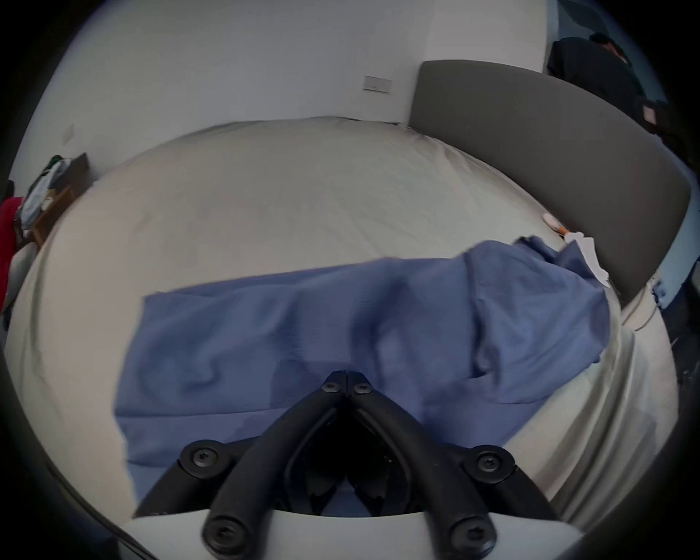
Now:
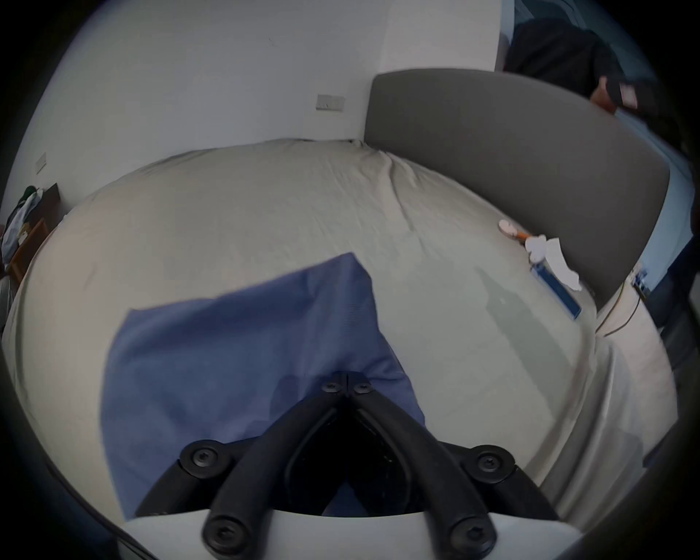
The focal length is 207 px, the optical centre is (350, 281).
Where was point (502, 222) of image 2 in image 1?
[546, 215]
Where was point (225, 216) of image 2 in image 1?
[307, 174]
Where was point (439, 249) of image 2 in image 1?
[504, 228]
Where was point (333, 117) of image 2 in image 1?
[379, 99]
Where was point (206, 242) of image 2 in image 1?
[296, 193]
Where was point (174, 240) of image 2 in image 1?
[255, 189]
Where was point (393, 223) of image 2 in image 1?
[464, 201]
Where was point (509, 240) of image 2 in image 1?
[551, 232]
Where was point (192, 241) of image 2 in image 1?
[278, 191]
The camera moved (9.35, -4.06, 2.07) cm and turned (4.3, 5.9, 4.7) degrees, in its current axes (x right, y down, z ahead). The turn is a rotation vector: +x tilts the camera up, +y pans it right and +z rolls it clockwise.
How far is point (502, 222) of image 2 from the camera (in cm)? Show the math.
Same point in image 1: (546, 215)
Lens distortion: too large to triangulate
Depth by eye ~ 43.7 cm
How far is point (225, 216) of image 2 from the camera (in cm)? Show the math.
Same point in image 1: (307, 174)
Lens distortion: too large to triangulate
Depth by eye ~ 30.5 cm
